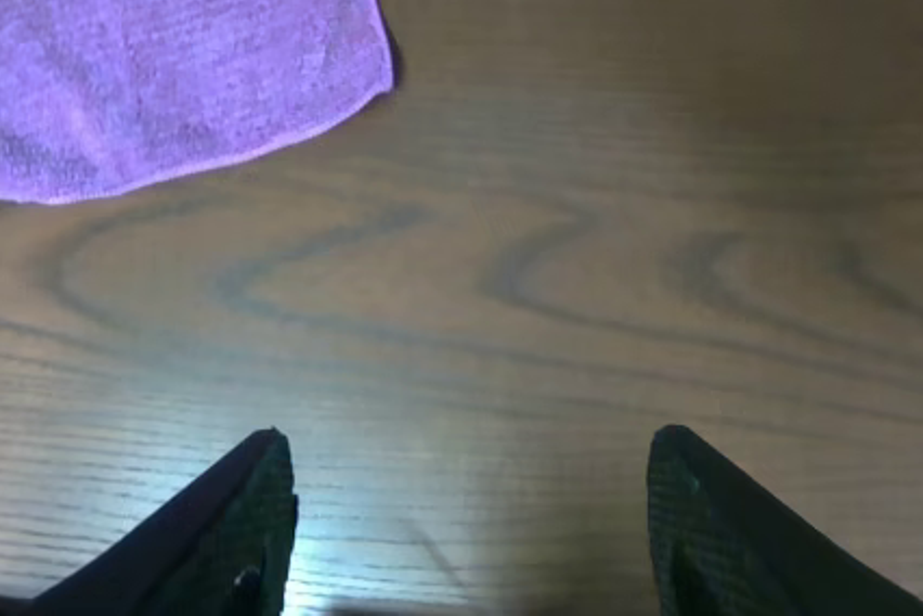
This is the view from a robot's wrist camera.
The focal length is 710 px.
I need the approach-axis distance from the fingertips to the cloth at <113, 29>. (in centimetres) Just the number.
32.2
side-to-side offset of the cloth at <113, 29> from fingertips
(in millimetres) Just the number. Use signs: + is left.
194
